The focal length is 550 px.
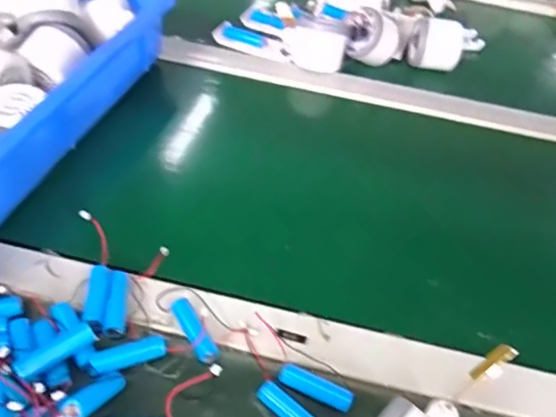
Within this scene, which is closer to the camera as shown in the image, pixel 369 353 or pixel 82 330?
pixel 82 330

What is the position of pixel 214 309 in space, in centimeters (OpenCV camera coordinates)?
(-4.8, 7.6, 40.9)

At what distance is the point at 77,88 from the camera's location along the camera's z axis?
0.454 m

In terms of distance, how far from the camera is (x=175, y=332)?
1.297 feet

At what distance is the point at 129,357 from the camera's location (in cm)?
36.4

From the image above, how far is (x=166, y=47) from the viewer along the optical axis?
2.076 ft

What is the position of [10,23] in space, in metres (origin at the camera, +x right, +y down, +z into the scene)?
(-0.262, -0.180, 0.544)

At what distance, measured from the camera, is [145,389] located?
1.204 ft

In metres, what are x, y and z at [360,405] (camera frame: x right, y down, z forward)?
(0.055, 0.131, 0.359)

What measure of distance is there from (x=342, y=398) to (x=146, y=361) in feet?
0.446

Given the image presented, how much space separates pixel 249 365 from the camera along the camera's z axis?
0.377 metres

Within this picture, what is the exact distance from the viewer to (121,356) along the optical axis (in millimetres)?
361

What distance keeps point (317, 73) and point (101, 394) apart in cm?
44.3

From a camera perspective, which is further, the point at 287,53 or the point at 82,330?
the point at 287,53

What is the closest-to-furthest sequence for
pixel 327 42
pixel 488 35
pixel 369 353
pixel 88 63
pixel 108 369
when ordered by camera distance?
pixel 108 369 → pixel 369 353 → pixel 88 63 → pixel 327 42 → pixel 488 35

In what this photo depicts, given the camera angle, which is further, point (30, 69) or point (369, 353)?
point (30, 69)

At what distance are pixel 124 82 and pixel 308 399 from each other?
1.184ft

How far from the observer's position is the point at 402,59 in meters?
0.698

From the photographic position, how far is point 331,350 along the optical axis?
39.6 cm

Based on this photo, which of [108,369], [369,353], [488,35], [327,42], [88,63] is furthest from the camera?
[488,35]

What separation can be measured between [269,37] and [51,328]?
45.6 cm

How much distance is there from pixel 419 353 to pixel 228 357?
14.1 centimetres

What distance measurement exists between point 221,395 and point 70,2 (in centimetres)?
38.8
